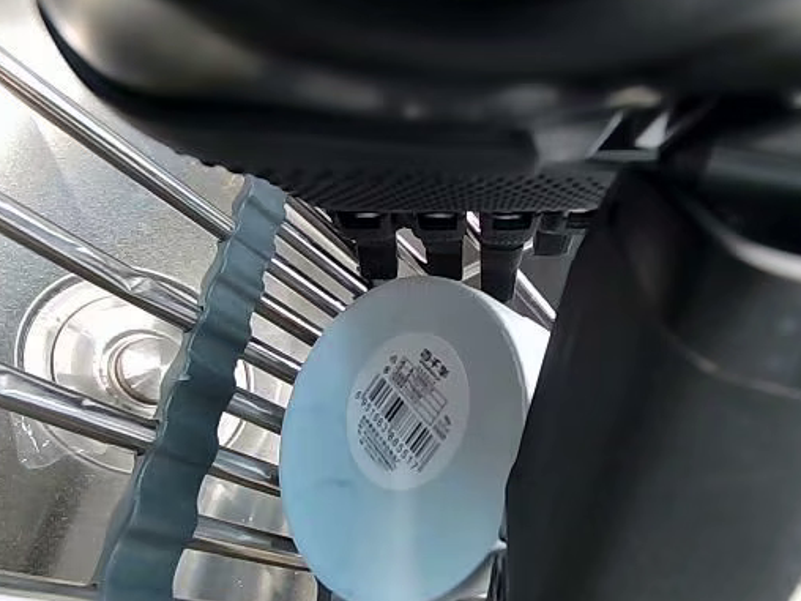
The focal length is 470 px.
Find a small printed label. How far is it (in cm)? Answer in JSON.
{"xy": [407, 409], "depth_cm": 10.8}
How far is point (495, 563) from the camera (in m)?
0.09
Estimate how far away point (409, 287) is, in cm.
11.7
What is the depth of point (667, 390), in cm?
4.7
